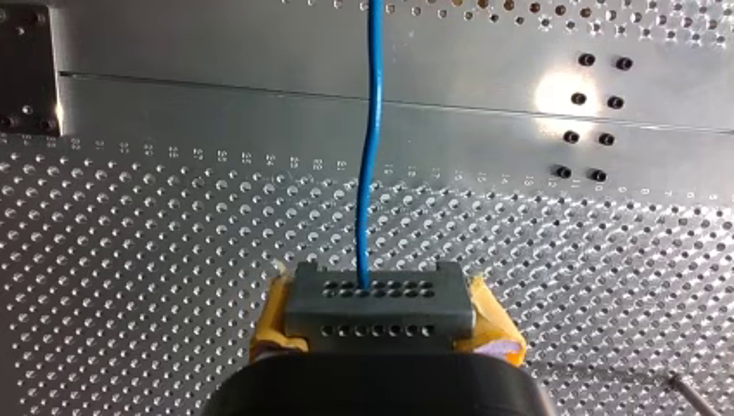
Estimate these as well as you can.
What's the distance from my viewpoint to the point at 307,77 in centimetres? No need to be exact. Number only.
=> 42
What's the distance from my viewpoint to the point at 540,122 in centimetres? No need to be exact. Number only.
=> 43
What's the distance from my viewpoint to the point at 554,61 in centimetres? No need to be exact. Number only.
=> 41
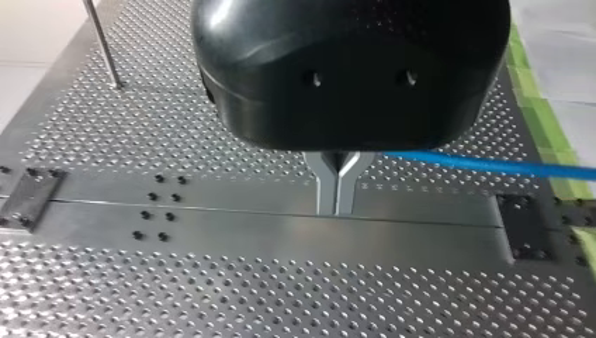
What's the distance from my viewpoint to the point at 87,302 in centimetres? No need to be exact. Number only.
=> 46
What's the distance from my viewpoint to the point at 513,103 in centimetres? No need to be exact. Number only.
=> 70
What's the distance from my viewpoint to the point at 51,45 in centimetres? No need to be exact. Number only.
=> 173
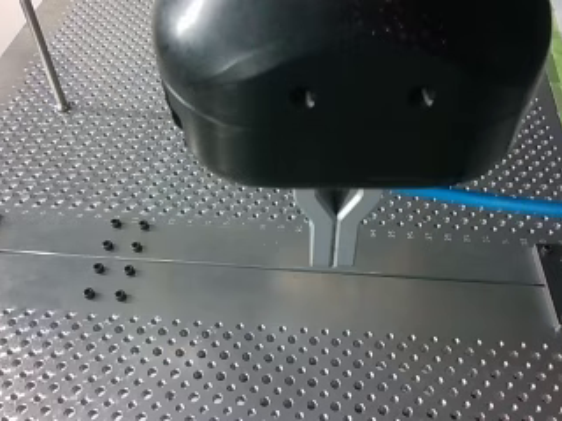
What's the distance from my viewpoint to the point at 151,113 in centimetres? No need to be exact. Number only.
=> 71
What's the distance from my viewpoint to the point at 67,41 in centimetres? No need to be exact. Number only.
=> 83
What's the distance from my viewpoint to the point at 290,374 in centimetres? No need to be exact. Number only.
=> 46
